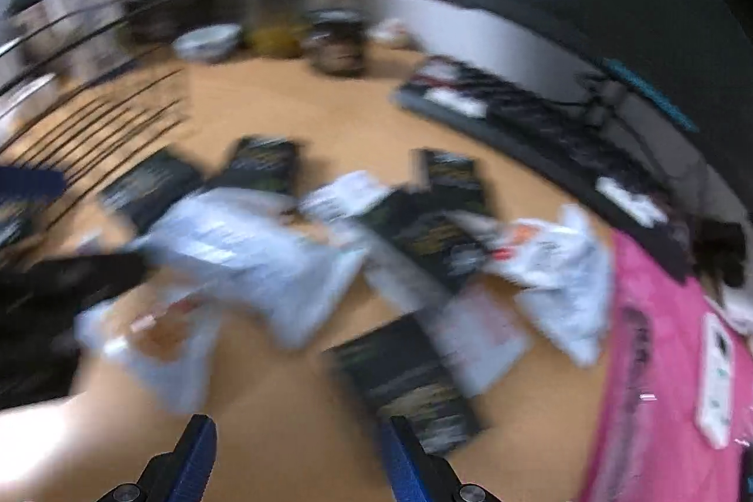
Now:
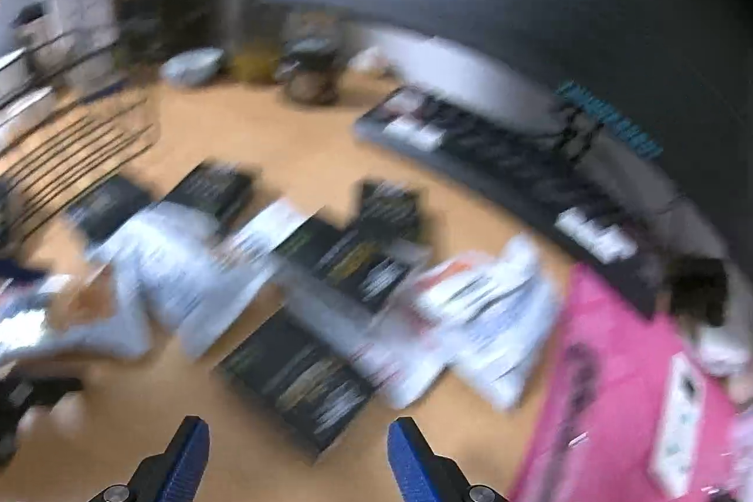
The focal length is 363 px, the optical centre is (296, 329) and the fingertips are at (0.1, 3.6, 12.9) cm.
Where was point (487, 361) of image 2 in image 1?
[570, 323]
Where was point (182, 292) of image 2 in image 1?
[271, 275]
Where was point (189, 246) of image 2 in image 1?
[263, 227]
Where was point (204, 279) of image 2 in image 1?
[291, 261]
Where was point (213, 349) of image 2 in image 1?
[314, 333]
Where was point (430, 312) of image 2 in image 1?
[519, 277]
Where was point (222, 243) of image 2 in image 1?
[298, 221]
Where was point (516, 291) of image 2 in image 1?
[584, 256]
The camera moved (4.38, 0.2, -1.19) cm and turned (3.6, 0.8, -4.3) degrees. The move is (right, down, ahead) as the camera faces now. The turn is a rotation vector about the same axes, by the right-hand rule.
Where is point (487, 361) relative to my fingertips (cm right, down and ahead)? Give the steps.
Match in image 1: (570, 323)
Lens distortion: too large to triangulate
Estimated depth ≈ 16.0 cm
Right of the camera ≈ 9.4 cm
Down from the camera ≈ 1.6 cm
Offset = (right, down, depth) - fingertips = (9.4, 1.6, 16.0) - (0.1, 3.6, 12.9) = (9.3, -2.0, 3.1) cm
Would the fingertips close on that exact spot? no
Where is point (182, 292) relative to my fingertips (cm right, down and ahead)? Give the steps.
Match in image 1: (271, 275)
Lens distortion: small
With the camera's turn undone = (271, 275) rotated by (-3.6, -0.8, 4.3) degrees = (269, 296)
Disparity in x = 269 - 182 = 87 px
Pixels from centre = 269 - 296 = -27 px
Depth = (focal length * move right - pixels from centre * move ahead) / disparity = (363 * 4.38 - (-27) * (-1.19)) / 87 = (1589.94 - 32.13) / 87 = 1557.81 / 87 = 17.9 cm
Right of the camera ≈ -5.8 cm
Down from the camera ≈ -1.9 cm
Offset = (right, down, depth) - fingertips = (-5.8, -1.9, 17.9) - (0.1, 3.6, 12.9) = (-5.9, -5.5, 5.0) cm
Would the fingertips close on that exact spot? no
